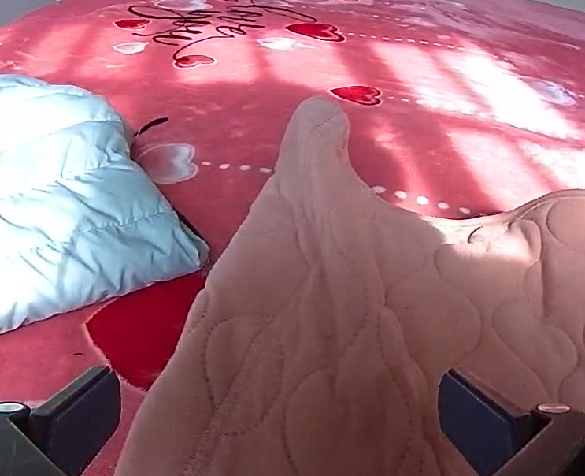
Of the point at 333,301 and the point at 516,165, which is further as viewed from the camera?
the point at 516,165

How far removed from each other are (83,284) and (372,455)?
173mm

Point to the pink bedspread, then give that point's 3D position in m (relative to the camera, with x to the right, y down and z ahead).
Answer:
(472,91), at (0.195, -0.158, 0.605)

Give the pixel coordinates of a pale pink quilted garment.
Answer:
(393,304)

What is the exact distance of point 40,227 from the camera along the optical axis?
0.274m

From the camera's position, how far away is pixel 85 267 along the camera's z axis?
0.904 feet

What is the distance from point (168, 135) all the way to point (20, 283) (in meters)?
0.228

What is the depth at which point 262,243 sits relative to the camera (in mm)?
231

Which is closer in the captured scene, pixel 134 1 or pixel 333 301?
pixel 333 301

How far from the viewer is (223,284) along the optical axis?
0.211 m

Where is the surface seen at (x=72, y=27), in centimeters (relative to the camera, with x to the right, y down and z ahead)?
(-29.7, -28.5, 72.0)

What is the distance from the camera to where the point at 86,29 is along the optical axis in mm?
712

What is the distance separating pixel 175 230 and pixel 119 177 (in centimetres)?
4.5

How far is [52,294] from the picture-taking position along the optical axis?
0.874 ft

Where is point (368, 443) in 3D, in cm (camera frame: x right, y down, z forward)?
(2.2, 6.0, 16.5)

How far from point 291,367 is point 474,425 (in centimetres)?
7.9

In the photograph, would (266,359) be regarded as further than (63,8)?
No

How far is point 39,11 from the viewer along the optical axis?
821 mm

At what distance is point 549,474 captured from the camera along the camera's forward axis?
7.5 centimetres
